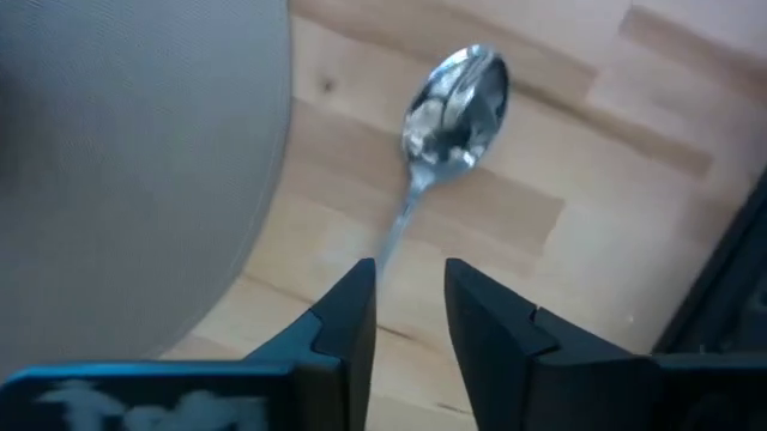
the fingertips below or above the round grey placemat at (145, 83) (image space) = below
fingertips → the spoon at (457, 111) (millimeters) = 84
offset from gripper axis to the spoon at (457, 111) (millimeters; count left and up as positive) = (-21, +38)
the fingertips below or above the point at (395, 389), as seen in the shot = above
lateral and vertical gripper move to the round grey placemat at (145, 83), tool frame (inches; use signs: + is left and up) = (+5, +2)
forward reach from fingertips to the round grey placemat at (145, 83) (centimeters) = 8
